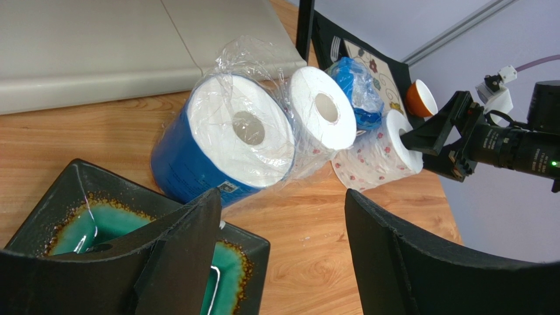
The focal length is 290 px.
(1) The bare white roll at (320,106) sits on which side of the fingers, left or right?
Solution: right
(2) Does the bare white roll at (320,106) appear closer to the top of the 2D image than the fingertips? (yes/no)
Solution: Yes.
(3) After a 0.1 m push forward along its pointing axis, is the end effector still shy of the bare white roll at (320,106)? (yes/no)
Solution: Yes.
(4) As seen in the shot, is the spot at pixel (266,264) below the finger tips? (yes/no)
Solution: Yes.
